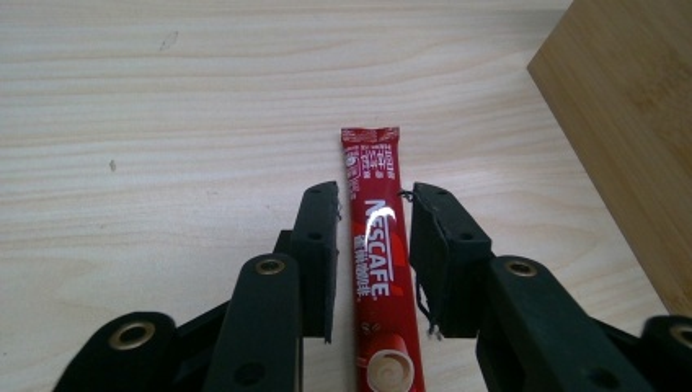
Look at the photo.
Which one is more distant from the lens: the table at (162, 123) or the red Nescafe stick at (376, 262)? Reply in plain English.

That's the table.

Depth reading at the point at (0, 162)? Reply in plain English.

Approximately 14.7 centimetres.

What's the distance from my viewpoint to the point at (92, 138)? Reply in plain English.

It's roughly 15.7 centimetres from the lens.

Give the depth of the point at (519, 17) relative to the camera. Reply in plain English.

Roughly 23.6 centimetres from the viewpoint.

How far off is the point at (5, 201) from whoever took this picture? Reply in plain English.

That's 13.9 centimetres.

